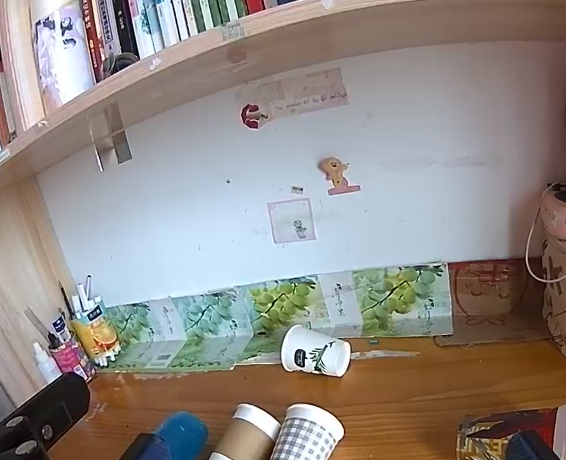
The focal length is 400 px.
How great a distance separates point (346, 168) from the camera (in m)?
0.586

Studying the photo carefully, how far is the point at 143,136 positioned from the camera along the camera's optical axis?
2.212ft

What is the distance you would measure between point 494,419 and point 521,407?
0.112m

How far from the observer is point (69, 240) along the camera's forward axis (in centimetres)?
80.5

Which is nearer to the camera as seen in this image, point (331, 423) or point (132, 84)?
point (132, 84)

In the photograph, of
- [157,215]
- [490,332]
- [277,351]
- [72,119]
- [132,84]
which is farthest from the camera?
[157,215]

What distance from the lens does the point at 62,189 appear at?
767mm

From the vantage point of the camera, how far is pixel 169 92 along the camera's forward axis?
45.1 cm

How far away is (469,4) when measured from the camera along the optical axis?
25.5 centimetres

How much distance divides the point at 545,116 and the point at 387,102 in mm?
231

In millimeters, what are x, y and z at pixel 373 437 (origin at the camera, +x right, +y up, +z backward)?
(104, -242, -418)

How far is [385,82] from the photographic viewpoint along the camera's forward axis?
53.6cm

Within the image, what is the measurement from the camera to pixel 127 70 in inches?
12.51

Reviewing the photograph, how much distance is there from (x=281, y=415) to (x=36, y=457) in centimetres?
46.7

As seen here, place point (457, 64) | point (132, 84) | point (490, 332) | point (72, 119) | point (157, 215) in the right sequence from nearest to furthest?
1. point (132, 84)
2. point (72, 119)
3. point (457, 64)
4. point (490, 332)
5. point (157, 215)

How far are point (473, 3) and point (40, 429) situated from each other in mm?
362

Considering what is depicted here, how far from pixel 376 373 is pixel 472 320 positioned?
0.624 ft

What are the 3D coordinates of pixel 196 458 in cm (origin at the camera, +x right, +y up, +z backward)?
(-12.3, -29.0, -45.8)

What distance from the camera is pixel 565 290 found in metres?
0.425

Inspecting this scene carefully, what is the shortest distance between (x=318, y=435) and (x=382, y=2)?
40.3 cm

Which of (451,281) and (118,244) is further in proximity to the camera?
(118,244)

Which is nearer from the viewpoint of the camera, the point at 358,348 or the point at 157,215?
the point at 358,348

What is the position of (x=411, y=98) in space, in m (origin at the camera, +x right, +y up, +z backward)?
(0.173, 0.194, -0.533)
